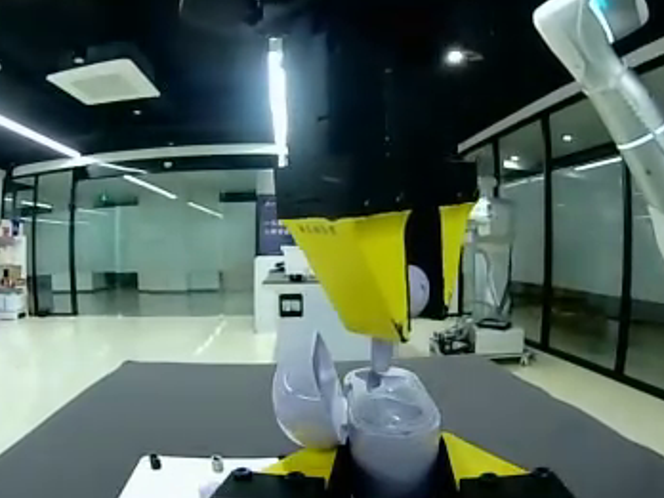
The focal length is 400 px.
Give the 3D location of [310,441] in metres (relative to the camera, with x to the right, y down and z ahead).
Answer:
(-0.008, 0.056, 0.109)

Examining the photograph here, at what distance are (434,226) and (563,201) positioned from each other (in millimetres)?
3417

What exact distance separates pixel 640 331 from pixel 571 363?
2.233 feet

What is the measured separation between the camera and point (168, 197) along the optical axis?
5136 mm

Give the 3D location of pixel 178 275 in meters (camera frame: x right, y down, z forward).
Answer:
(-2.036, 0.310, 5.029)

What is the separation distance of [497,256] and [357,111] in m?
2.86

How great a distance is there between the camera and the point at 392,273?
0.10m

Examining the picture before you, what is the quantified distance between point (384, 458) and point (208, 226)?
526.4 cm

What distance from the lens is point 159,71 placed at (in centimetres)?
339.1

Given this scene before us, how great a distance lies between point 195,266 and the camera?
5.04 meters

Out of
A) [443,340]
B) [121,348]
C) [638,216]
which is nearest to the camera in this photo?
[638,216]

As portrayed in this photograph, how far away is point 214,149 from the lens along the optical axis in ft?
16.55

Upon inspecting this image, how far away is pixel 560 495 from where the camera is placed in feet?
0.22

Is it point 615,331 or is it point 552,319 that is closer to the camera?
point 615,331

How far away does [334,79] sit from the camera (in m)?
0.09

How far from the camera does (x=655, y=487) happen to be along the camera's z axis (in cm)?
20.7

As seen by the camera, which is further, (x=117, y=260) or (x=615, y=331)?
(x=117, y=260)
